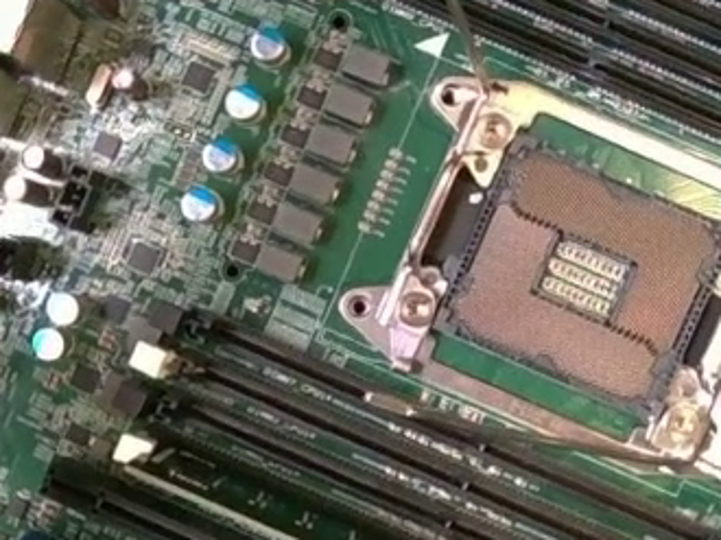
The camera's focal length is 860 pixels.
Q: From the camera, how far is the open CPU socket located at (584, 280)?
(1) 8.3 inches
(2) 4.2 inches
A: 1
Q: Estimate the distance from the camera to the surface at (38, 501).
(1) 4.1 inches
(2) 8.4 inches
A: 2
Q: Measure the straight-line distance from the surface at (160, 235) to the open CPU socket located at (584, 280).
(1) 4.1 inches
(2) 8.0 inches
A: 1
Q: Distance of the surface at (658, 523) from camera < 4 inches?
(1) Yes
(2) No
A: 2
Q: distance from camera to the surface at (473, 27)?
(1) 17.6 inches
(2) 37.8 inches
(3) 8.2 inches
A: 3
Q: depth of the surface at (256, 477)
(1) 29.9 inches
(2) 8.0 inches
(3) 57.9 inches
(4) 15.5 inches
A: 2
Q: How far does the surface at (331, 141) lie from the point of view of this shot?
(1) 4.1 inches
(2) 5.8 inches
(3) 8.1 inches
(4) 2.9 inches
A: 3
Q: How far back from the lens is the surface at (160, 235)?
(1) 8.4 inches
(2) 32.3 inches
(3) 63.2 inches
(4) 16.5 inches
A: 1
